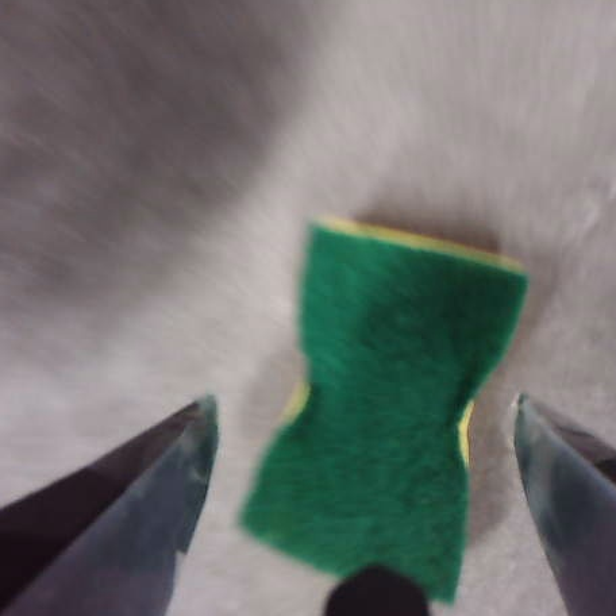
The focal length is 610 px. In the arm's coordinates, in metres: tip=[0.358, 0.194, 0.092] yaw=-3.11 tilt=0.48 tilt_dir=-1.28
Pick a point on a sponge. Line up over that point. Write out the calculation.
Sponge: at (391, 424)
Going straight down, the gripper lands at: (385, 397)
Offset right in the picture ~ 0.001 m
Offset up in the picture ~ -0.008 m
Picture right, in the arm's axes = (cos(yaw), sin(yaw)) = (cos(-3.11), sin(-3.11)) = (-1.000, -0.032)
Picture up, in the arm's axes = (-sin(yaw), cos(yaw)) = (0.032, -1.000)
Move = offset right * picture right + offset up * picture up = 0.001 * (-1.000, -0.032) + (-0.008) * (0.032, -1.000) = (-0.001, 0.008) m
New position = tip + move = (0.358, 0.194) + (-0.001, 0.008) = (0.357, 0.202) m
Distance to move = sqrt((-0.001)**2 + 0.008**2) = 0.008 m
Lined up before the move (within 0.02 m)? 0.008 < 0.02, so yes
